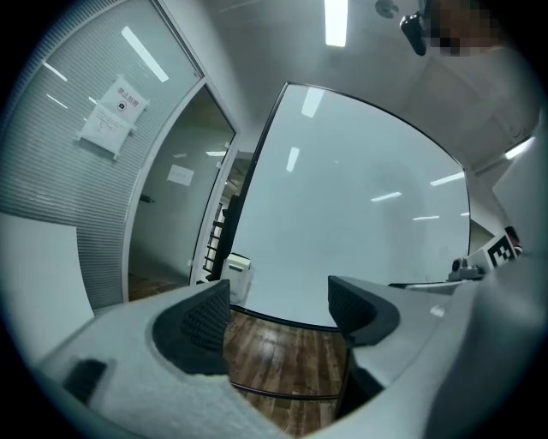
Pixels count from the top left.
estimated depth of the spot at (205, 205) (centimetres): 158
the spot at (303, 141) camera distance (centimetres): 37
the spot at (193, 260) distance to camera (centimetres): 155
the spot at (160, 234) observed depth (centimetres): 110
